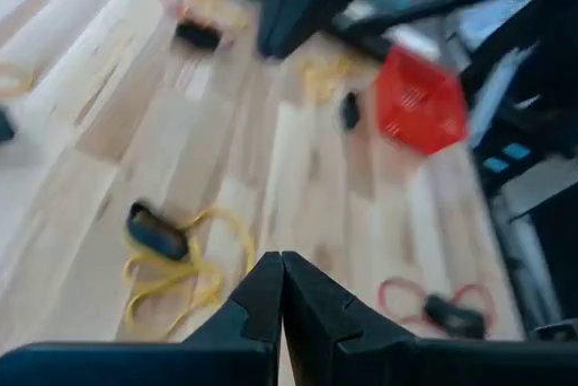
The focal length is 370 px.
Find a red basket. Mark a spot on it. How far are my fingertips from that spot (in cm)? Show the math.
Where the fingertips would meet: pixel (284, 270), depth ≈ 11.0 cm
Red basket: pixel (429, 123), depth ≈ 45.4 cm
Ahead = object depth − fingertip depth = 45.4 − 11.0 = 34.4 cm
Right of the fingertips ≈ 21.4 cm
Down from the fingertips ≈ -12.2 cm
Distance = √(ahead² + right² + down²) = √(34.4² + 21.4² + (-12.2)²) = 42.3 cm
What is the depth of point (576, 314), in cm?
172.9
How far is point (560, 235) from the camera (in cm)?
194.9
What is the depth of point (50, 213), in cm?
26.1
